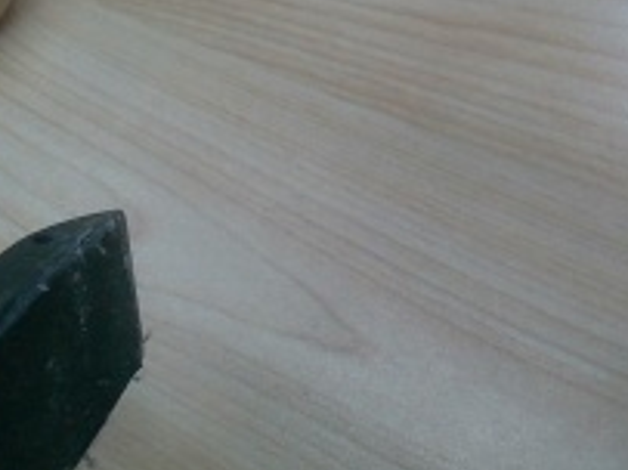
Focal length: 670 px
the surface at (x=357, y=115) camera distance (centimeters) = 14.7
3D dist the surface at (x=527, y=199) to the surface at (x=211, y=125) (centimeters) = 7.0
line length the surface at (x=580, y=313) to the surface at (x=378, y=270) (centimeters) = 3.8
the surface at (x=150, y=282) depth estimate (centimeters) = 13.1
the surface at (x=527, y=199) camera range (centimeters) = 13.1
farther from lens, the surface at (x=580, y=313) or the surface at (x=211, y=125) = surface at (x=211, y=125)
